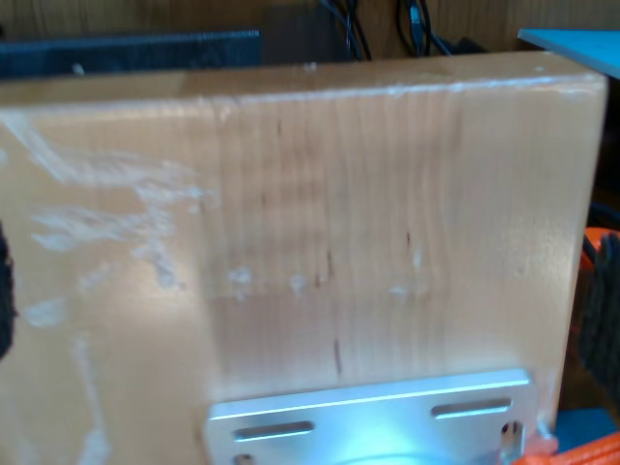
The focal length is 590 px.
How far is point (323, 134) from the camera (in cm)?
18.0
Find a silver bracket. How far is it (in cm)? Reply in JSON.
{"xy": [368, 421], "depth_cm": 22.6}
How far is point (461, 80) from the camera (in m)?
0.18
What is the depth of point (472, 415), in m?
0.23
